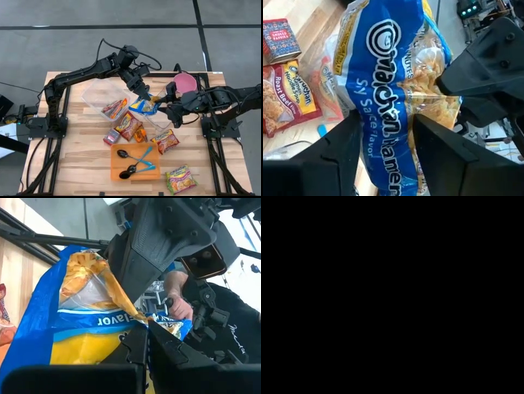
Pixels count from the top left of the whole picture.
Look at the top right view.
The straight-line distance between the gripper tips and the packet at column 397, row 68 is 3.1 centimeters.
